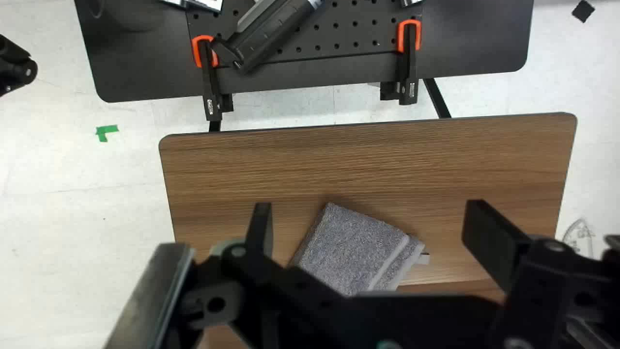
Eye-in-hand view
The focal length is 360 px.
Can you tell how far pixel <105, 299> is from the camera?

1.361 m.

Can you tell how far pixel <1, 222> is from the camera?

1.234 m.

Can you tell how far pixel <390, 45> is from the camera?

0.497 m.

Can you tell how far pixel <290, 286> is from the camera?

0.095 m.

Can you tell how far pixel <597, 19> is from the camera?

1.195 m.

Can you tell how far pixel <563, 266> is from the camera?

0.102 m.

